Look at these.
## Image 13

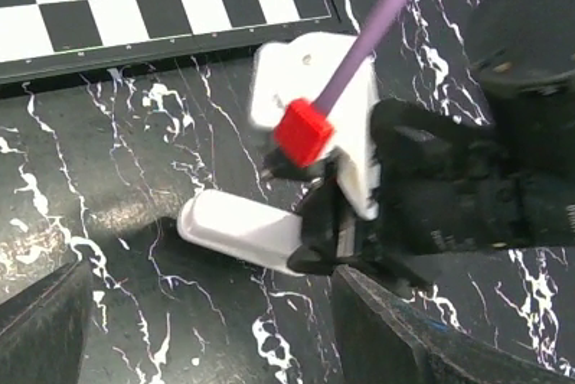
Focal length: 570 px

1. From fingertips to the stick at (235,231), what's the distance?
8.3 inches
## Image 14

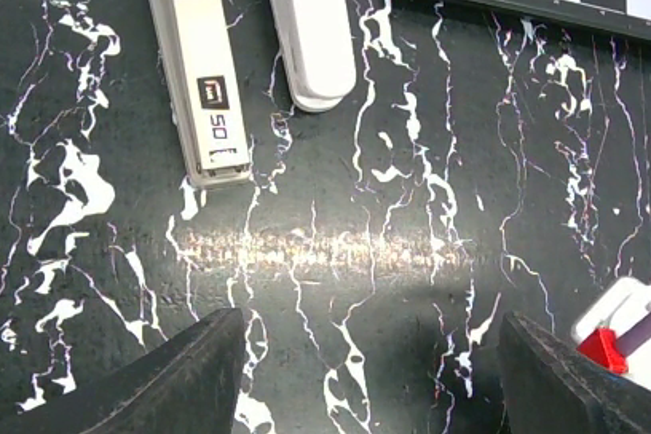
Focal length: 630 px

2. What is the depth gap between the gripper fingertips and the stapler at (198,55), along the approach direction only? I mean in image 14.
6.9 inches
